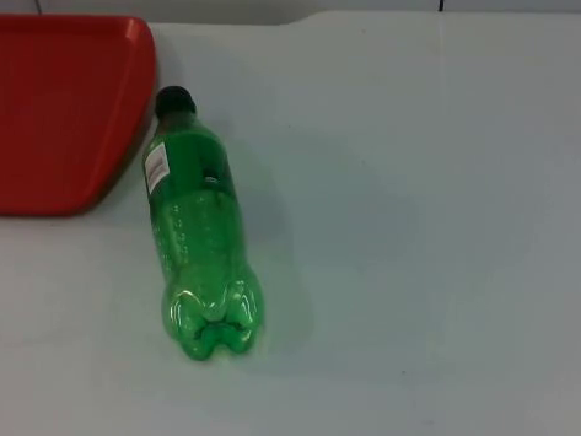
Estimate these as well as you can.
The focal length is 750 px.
(1) Grasp planning: width of the bottle at (211, 306)?
Solution: Approximately 5.9cm.
(2) Tell me: the black cap at (173, 100) or the bottle at (211, 306), which is nearer the camera?
Solution: The bottle.
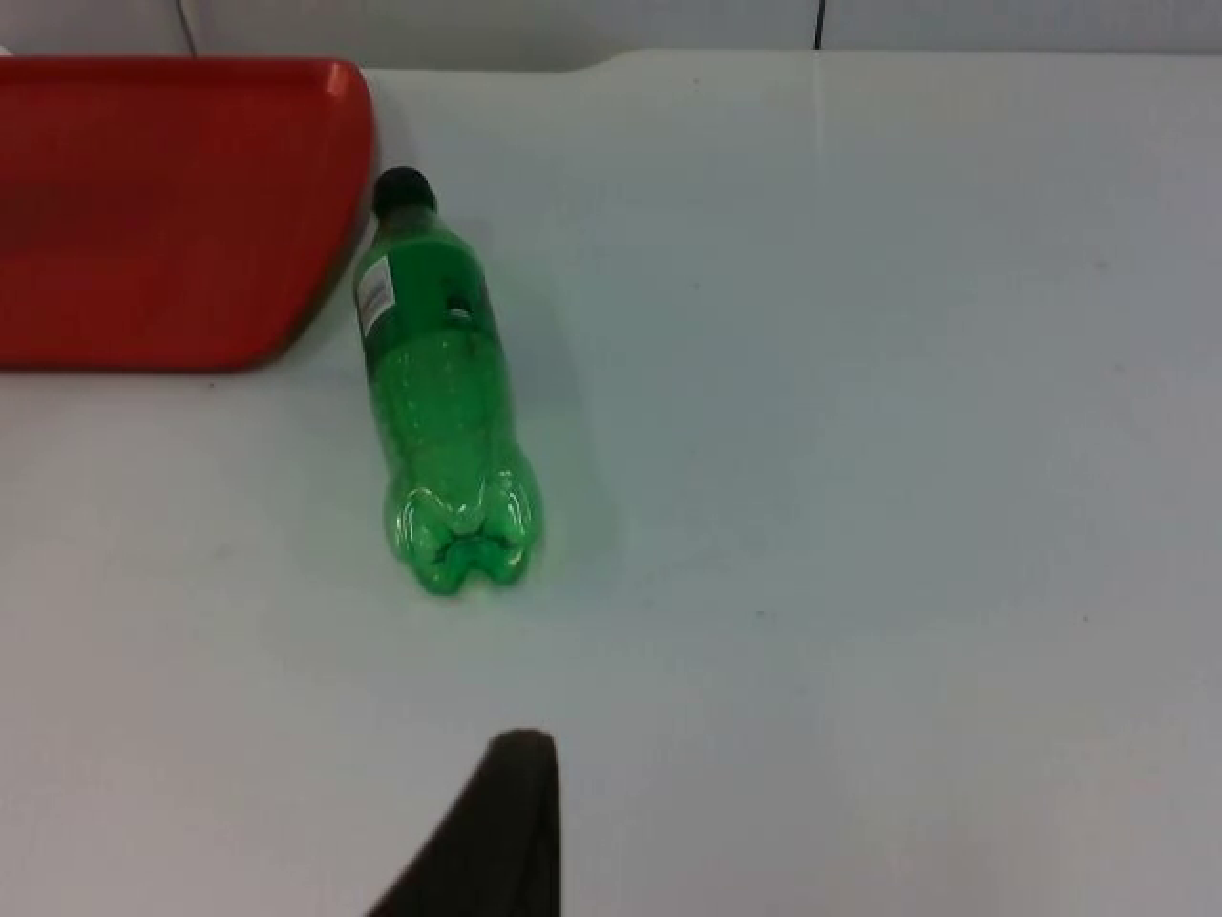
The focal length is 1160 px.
(3) Tell me: the black cap at (401, 186) or the bottle at (461, 511), which is nearer the camera?
Solution: The bottle.
